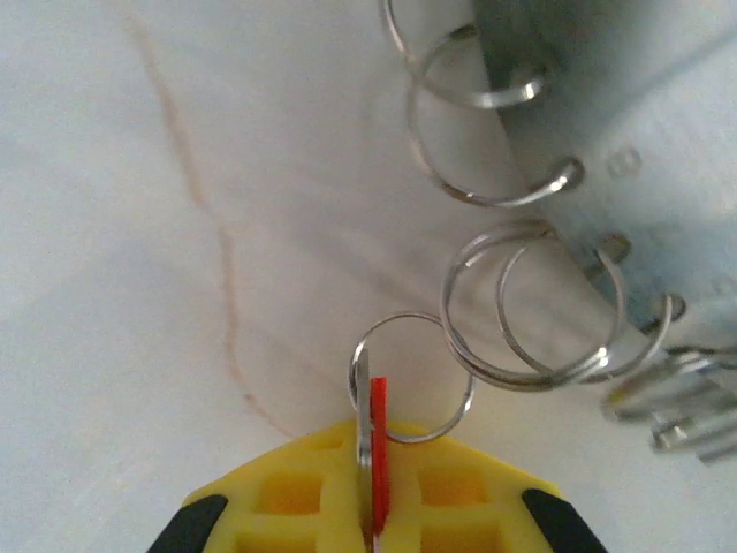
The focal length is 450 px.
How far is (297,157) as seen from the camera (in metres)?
0.07

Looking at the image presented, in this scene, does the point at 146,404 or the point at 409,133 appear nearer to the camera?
the point at 409,133

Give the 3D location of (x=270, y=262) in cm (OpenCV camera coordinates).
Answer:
(-1.7, -0.2, 7.9)

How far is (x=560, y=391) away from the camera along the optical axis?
0.08 metres

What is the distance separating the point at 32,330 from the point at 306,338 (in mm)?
64

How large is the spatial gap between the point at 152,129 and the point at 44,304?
0.165ft

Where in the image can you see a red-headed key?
(379, 442)

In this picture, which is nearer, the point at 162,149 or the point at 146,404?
the point at 162,149

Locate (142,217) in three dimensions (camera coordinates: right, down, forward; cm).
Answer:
(-4.0, -1.0, 7.9)

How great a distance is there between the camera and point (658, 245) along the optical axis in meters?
0.06

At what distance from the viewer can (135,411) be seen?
0.11 metres

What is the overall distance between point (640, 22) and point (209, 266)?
7.2 centimetres

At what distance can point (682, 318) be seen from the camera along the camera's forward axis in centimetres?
6.6

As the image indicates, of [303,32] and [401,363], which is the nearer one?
[303,32]

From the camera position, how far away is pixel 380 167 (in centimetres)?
6.8

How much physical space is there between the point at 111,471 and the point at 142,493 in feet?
0.03

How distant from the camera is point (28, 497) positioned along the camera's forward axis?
134 mm

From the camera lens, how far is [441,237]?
0.233 ft
